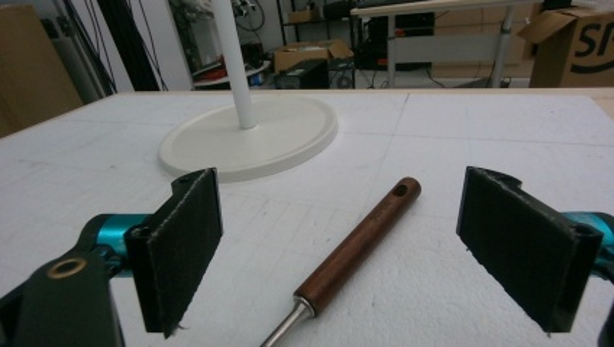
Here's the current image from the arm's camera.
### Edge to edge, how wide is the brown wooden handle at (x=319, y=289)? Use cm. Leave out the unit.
1.5

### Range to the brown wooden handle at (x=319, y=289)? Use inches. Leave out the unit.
6.4

